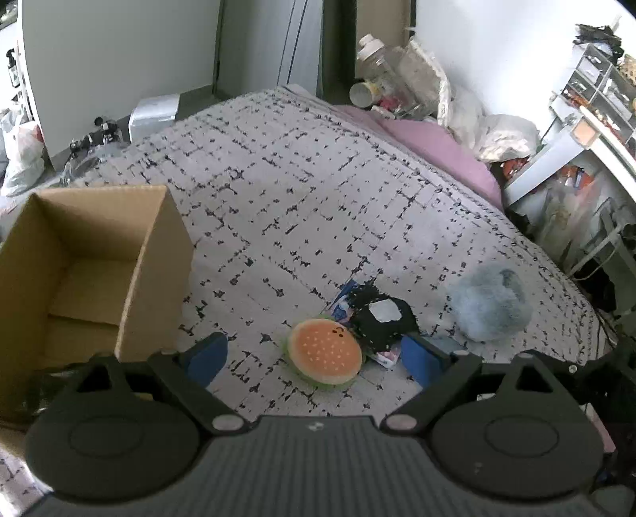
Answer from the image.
<question>Is the width of the burger plush at pixel (324,351) too great for fingers that open to 30 millimetres? True or false?</question>
<answer>true</answer>
<question>To bring the pink pillow at pixel (437,149) to the burger plush at pixel (324,351), is the motion to the right or to the left in the image?</question>
<answer>left</answer>
<question>Would a person carrying the black fuzzy plush at pixel (381,320) over to the fluffy pale-blue plush at pixel (491,304) have to move it toward the right or the left side of the photo?</question>
<answer>right</answer>
<question>I need the image direction: is the burger plush at pixel (324,351) up or down from the pink pillow at pixel (437,149) in this shot?</question>
<answer>down</answer>
